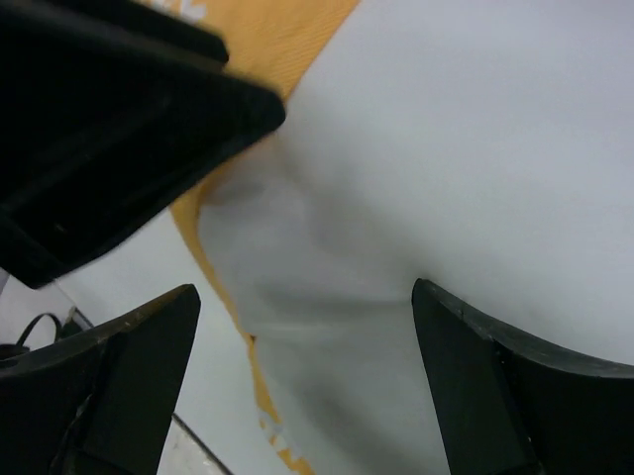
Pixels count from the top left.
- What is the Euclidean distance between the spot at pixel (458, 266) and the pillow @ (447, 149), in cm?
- 4 centimetres
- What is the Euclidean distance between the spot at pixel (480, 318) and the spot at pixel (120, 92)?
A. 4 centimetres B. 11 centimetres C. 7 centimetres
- B
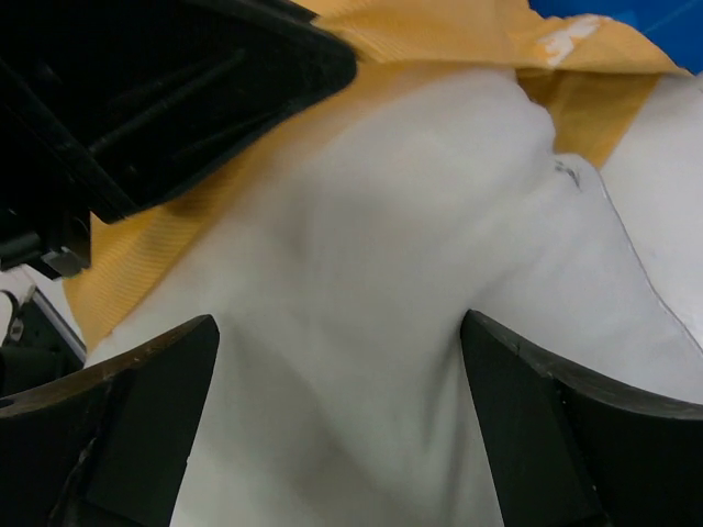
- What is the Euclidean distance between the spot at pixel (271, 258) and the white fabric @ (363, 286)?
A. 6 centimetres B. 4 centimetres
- B
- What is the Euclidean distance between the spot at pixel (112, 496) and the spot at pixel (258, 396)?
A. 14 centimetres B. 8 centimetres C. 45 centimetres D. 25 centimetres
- B
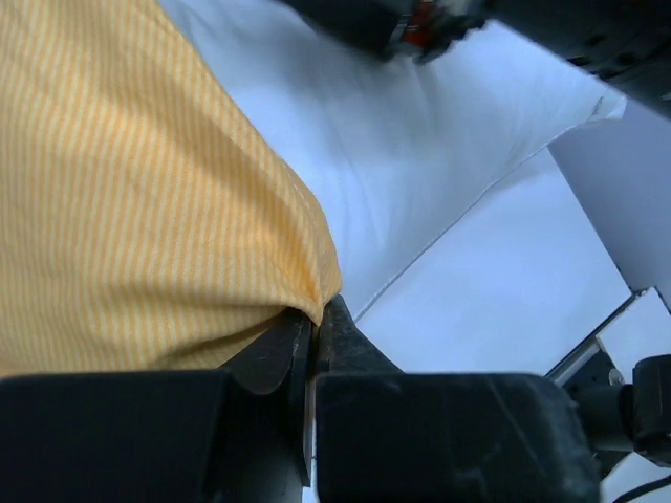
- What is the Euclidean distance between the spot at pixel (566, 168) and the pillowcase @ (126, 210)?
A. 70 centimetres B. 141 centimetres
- A
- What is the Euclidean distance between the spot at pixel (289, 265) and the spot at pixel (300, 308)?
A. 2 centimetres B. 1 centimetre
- A
